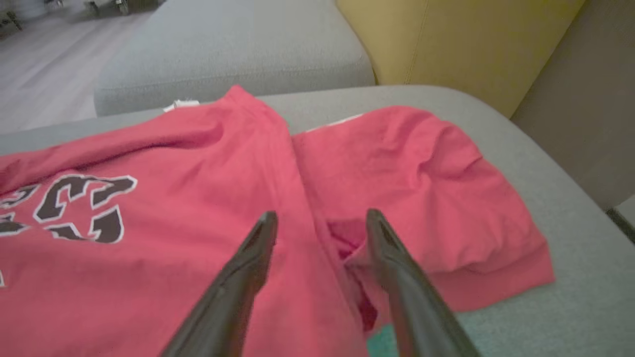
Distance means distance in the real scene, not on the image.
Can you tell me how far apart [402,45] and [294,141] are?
1.255 feet

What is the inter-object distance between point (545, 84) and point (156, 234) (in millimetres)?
693

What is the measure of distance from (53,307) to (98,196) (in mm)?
84

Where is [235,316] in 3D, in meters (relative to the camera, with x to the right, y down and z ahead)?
(-0.023, 0.034, 0.070)

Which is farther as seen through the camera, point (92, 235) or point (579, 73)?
point (579, 73)

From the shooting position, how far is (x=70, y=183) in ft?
0.640

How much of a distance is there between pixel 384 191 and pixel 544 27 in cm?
50.0

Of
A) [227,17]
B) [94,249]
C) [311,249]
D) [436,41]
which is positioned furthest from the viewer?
[227,17]

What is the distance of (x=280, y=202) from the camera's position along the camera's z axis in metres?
0.145

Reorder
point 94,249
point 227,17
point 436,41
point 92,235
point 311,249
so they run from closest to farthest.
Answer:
point 311,249, point 94,249, point 92,235, point 436,41, point 227,17

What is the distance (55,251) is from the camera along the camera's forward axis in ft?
0.468

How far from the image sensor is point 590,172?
0.432 meters

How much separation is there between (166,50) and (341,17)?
1.322ft

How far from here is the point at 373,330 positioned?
0.401 ft

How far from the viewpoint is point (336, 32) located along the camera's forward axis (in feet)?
1.720

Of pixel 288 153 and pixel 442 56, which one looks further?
pixel 442 56

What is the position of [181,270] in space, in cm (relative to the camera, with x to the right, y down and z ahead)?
(-8.1, 4.3, 14.5)

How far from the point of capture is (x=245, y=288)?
7.7cm

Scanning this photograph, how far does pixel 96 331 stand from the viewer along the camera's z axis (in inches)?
5.09

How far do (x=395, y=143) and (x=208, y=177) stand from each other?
0.146 m

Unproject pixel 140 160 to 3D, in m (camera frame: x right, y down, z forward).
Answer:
(-0.157, -0.034, 0.214)

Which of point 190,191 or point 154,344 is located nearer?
point 154,344

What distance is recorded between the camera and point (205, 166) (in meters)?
0.187
